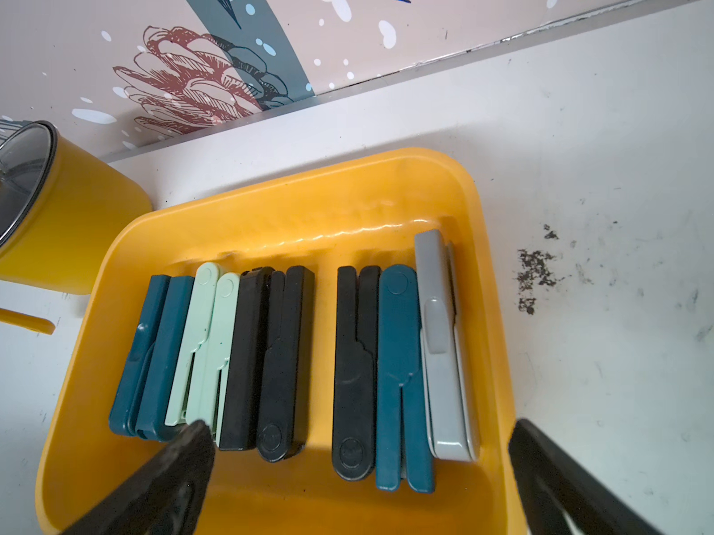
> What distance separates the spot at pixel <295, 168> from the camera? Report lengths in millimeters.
348
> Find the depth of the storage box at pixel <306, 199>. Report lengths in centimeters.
25.6
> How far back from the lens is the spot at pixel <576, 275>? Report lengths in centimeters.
21.4
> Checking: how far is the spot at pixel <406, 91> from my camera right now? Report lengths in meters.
0.326
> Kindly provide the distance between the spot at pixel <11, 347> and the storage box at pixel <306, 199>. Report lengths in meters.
0.519
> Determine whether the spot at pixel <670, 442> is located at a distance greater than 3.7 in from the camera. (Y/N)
Y
